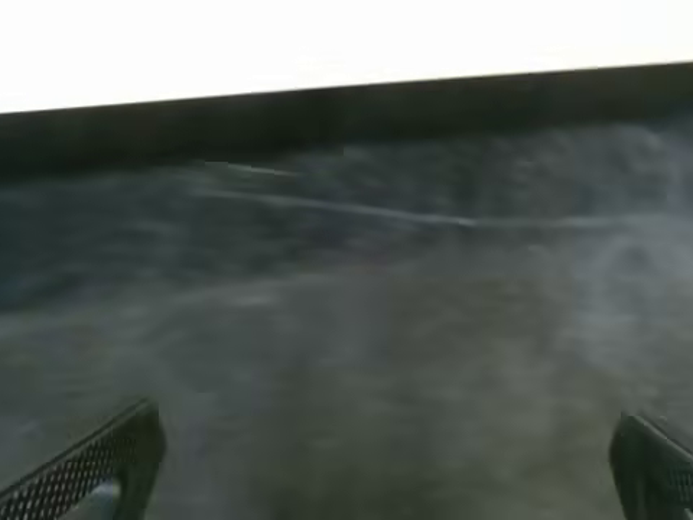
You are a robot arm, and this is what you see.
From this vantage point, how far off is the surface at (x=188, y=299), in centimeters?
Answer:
The depth is 24.4 centimetres.
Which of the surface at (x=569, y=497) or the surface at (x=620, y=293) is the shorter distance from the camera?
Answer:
The surface at (x=569, y=497), by the look of it.
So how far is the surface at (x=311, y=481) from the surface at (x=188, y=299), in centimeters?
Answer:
10.8 centimetres
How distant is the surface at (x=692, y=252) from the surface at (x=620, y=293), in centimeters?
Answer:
I get 5.8 centimetres.
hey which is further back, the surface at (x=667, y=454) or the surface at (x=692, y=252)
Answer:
It would be the surface at (x=692, y=252).
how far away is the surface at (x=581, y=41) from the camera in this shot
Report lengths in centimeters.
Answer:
The camera is 20.5 centimetres from the surface at (x=581, y=41).
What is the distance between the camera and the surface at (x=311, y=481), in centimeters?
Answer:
About 19.5 centimetres from the camera.
